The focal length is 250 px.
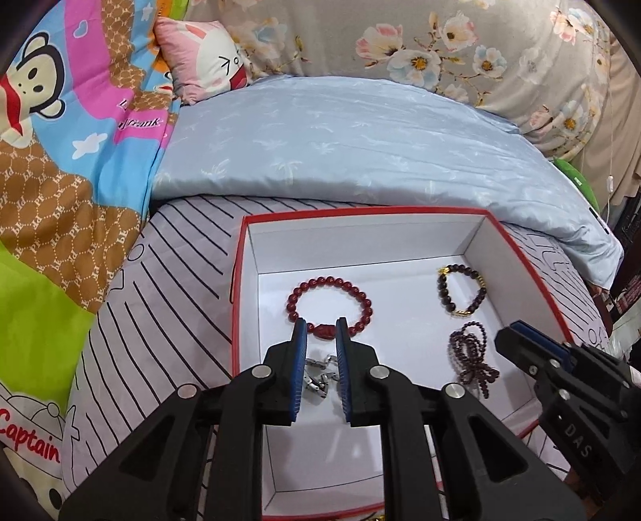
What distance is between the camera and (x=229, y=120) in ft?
1.333

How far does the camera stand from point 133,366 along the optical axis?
14.0 centimetres

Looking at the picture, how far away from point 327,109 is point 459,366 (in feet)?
1.760

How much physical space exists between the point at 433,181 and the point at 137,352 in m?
0.371

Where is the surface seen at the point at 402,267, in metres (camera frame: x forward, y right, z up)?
(0.228, 0.079, -0.006)

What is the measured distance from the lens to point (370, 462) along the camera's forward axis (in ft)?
0.383

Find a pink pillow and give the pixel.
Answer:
(208,56)

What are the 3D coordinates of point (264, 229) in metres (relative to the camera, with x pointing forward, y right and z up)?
(0.181, -0.042, 0.024)

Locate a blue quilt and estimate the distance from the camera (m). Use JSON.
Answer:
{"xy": [341, 136], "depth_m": 0.361}

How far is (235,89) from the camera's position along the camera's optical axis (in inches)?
26.80

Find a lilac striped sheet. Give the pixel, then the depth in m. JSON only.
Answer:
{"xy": [168, 257], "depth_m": 0.221}

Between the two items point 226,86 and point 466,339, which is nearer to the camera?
point 466,339

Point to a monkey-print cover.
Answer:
(60, 160)

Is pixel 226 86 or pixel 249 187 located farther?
pixel 226 86

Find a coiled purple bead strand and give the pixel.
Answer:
[475,361]

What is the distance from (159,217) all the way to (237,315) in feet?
0.756

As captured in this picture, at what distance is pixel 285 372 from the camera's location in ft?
0.263

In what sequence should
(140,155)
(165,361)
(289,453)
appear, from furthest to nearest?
1. (140,155)
2. (165,361)
3. (289,453)

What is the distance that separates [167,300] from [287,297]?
11.0 cm

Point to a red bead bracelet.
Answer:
[353, 291]

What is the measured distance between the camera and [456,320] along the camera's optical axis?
19.0 centimetres

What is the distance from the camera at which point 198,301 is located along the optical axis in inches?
7.50

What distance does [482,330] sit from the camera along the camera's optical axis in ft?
0.593
